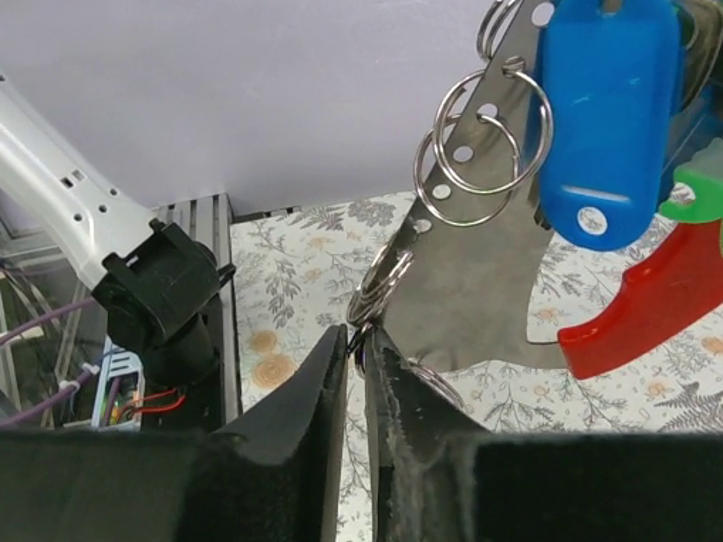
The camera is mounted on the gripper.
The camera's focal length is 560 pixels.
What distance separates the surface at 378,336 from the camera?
136 millimetres
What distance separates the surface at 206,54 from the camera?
641 millimetres
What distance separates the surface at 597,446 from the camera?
34 millimetres
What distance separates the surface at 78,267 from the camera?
406 millimetres
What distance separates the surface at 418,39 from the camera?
677 millimetres
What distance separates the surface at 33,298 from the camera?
684 millimetres
